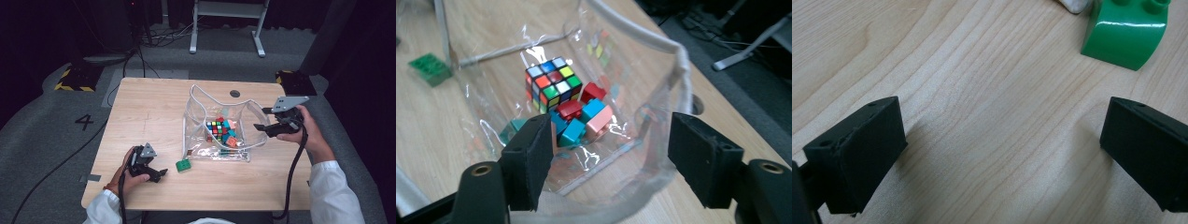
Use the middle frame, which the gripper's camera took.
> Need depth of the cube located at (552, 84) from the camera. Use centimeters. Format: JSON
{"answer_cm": 26.2}
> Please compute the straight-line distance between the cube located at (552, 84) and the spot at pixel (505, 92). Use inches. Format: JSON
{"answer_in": 3.5}
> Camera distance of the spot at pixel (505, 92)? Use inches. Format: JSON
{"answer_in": 11.9}
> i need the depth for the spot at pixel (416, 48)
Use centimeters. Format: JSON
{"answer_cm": 30.4}
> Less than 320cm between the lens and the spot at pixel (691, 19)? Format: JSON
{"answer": true}
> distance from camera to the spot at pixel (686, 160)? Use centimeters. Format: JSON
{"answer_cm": 8.4}
